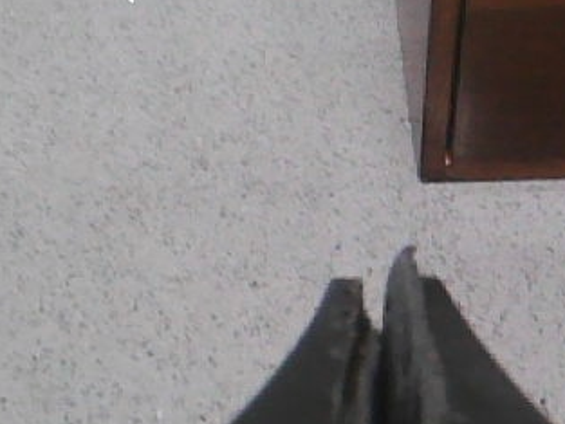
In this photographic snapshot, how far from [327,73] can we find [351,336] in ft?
1.277

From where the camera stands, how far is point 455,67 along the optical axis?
373mm

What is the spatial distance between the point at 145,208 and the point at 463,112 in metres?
0.153

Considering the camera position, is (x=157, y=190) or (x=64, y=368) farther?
(x=157, y=190)

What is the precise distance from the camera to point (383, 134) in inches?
17.57

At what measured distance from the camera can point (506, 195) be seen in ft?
1.345

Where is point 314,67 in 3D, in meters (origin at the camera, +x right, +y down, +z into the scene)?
(0.018, -0.080, 0.490)

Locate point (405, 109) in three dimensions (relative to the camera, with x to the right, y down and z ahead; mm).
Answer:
(64, -54, 461)

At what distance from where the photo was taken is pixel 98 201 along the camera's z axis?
427mm

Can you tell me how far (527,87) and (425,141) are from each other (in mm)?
55

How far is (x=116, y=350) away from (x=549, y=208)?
20.0 cm

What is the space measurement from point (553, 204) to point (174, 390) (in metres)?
0.188

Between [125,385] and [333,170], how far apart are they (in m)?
0.141

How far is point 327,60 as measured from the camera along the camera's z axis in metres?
0.494

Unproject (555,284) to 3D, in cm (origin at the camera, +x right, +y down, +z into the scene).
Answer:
(11.6, 3.1, 37.2)

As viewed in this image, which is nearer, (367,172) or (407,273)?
(407,273)

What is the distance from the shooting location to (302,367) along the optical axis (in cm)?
9.9

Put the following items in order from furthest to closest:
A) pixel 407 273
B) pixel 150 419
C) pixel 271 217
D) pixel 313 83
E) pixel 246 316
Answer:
pixel 313 83
pixel 271 217
pixel 246 316
pixel 150 419
pixel 407 273

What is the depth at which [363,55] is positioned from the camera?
0.495 meters

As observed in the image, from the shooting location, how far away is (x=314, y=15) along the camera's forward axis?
527 mm

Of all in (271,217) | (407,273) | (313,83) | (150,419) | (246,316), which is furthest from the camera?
(313,83)

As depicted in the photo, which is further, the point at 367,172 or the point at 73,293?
the point at 367,172

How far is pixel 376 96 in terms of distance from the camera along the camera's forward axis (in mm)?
469
